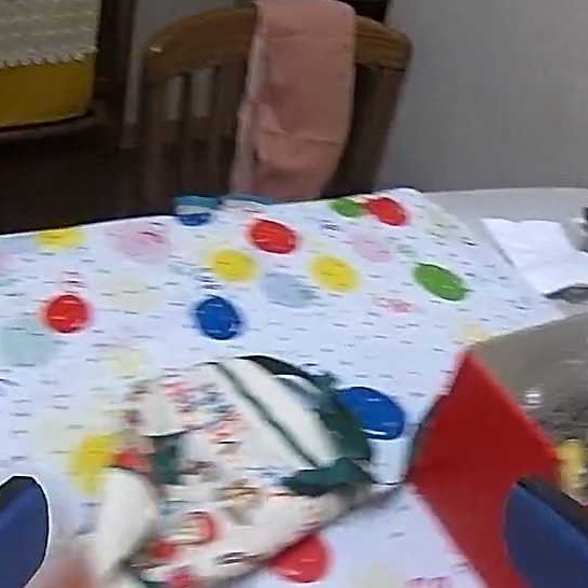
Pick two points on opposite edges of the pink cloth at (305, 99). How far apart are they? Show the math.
Actual size: about 15.9 cm
Opposite edges: (246, 90), (352, 107)
Size in pixels = sqrt((352 - 246)^2 + (107 - 90)^2) = 107 px
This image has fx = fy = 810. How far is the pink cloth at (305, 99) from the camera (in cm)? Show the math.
Distance from the camera = focal length * actual size / size in pixels = 810 * 15.9 / 107 = 120.4 cm
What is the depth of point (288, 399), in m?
0.476
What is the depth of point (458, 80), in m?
1.111
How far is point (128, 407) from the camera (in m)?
0.430
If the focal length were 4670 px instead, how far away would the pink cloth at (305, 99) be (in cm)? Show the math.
Distance from the camera = focal length * actual size / size in pixels = 4670 * 15.9 / 107 = 694.0 cm
